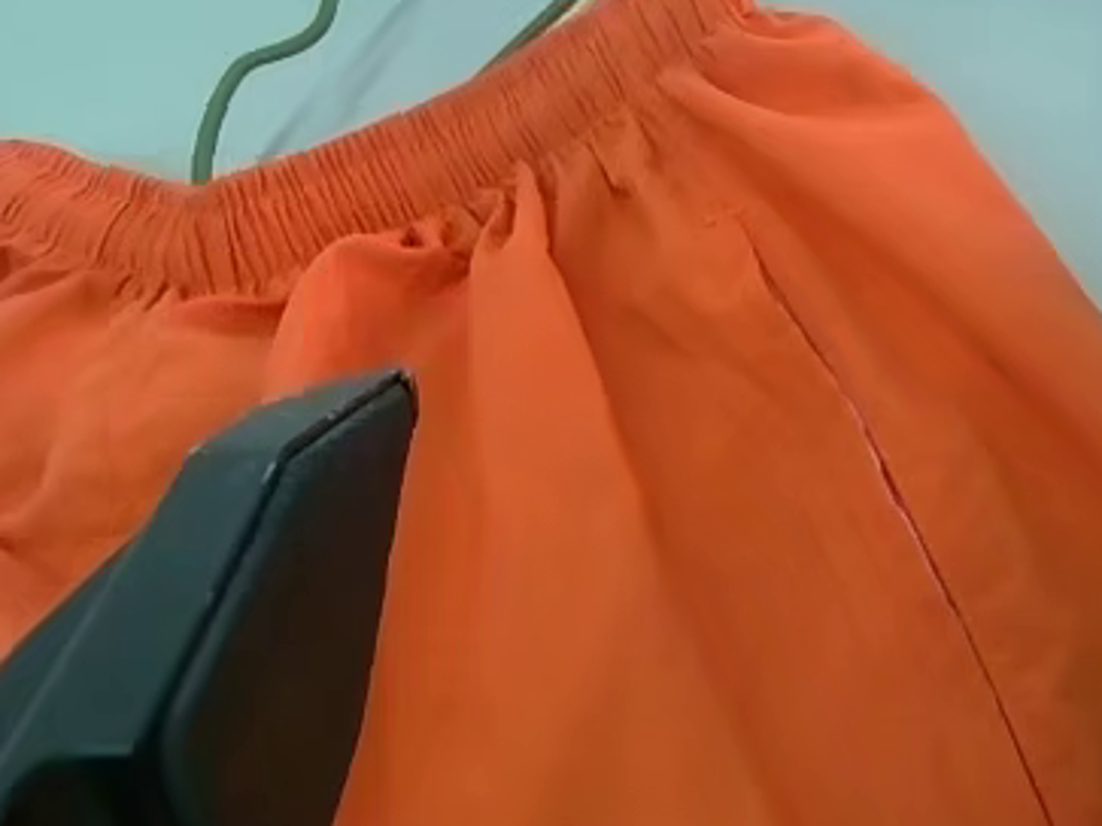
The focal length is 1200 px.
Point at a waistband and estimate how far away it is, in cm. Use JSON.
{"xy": [229, 235], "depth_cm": 28.1}
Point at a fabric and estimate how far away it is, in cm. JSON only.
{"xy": [824, 669], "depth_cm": 19.6}
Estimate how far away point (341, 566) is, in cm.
8.2
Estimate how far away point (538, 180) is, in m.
0.269
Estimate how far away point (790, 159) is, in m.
0.240
